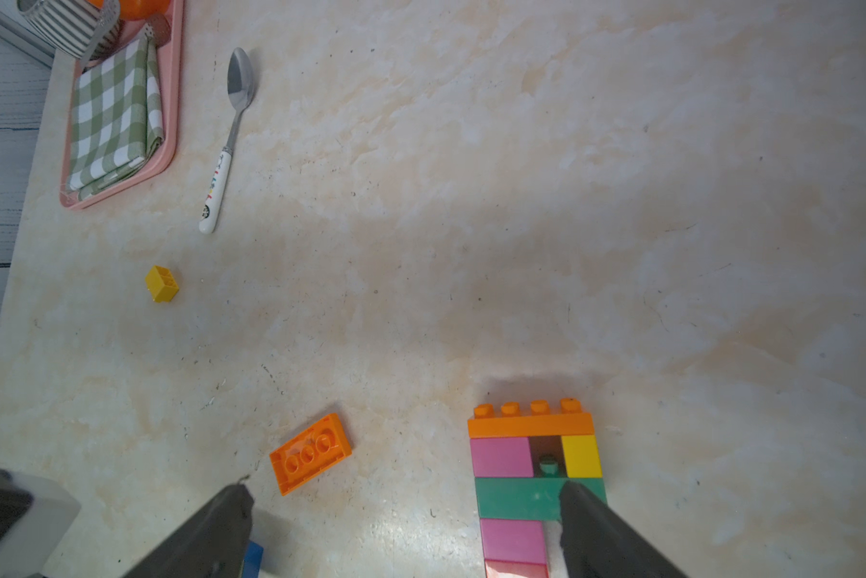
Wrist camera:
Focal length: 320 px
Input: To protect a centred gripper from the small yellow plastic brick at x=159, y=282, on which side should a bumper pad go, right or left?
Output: left
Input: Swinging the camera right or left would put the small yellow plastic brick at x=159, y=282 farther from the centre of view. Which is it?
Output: right
